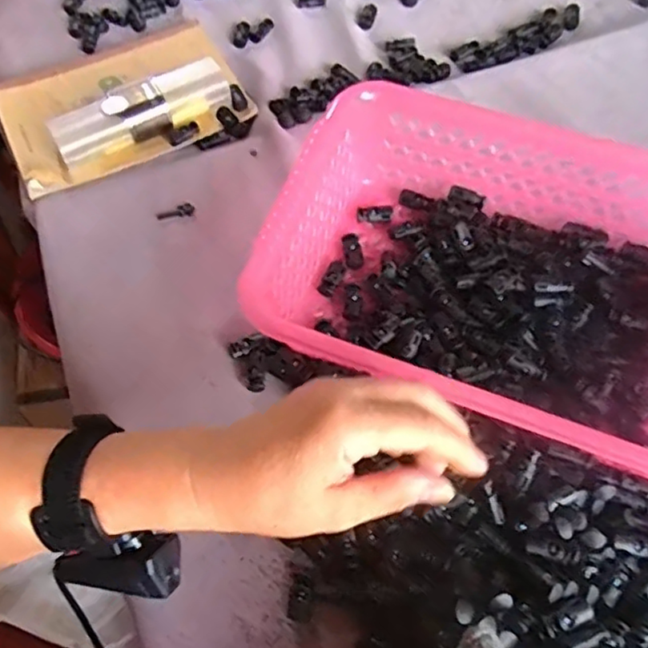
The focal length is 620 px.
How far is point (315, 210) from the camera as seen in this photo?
0.440 meters

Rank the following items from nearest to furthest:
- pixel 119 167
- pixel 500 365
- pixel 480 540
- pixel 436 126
pixel 480 540, pixel 500 365, pixel 436 126, pixel 119 167

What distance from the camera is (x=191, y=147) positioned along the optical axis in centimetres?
54.2

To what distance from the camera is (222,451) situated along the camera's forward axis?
29.7 cm

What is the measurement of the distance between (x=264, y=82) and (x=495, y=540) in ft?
1.470

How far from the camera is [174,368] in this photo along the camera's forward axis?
43.7cm

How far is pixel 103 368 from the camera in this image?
1.420ft

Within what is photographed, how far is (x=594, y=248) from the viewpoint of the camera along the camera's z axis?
1.527 feet

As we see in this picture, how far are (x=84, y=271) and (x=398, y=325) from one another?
0.783 feet

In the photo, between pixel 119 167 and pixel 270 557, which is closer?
pixel 270 557

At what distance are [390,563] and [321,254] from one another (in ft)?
0.727

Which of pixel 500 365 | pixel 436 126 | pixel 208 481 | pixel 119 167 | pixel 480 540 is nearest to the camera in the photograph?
pixel 208 481

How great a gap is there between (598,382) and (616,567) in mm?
119

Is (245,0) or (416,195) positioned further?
(245,0)

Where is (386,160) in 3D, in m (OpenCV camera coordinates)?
(0.046, -0.126, 0.502)

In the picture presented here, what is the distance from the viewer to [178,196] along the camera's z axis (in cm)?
50.3

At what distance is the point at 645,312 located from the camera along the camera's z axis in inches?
17.76

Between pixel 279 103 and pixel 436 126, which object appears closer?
pixel 436 126

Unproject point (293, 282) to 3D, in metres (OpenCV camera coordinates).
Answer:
(-0.023, -0.028, 0.430)

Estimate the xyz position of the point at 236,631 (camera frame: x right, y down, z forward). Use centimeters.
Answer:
(-5.1, 18.0, 34.9)

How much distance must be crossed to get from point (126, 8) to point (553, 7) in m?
0.427

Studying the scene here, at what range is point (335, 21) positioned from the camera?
2.105 ft

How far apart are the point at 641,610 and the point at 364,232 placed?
304mm
